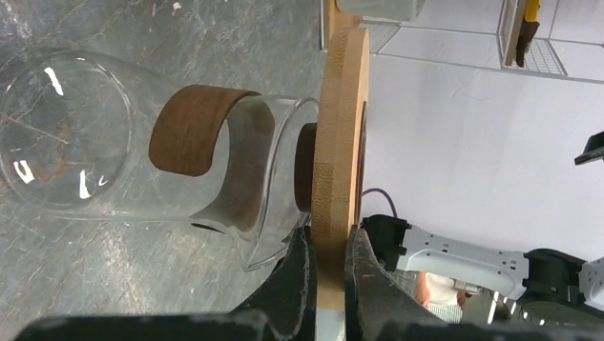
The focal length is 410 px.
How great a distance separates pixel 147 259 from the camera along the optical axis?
0.308 metres

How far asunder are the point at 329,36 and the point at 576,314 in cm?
53.0

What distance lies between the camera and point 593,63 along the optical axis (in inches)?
24.53

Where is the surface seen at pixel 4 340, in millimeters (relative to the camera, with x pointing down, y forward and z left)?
(86, 216, 148)

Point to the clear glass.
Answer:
(79, 140)

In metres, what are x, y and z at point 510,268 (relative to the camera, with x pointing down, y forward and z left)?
(0.149, 0.596, -0.316)

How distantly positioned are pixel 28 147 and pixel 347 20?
0.518 m

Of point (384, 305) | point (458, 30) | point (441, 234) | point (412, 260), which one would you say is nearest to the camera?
point (384, 305)

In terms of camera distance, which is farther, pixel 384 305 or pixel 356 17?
pixel 356 17

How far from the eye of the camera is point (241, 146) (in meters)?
0.178

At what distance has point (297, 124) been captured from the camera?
0.616ft

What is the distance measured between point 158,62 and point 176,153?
13.8 centimetres

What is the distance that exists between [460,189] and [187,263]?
738 mm

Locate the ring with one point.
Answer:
[343, 121]

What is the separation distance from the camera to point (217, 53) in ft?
1.141

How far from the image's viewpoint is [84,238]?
25.2cm

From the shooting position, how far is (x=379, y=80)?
2.794 feet

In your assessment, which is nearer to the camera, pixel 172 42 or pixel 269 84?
pixel 172 42

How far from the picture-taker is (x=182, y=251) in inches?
13.80
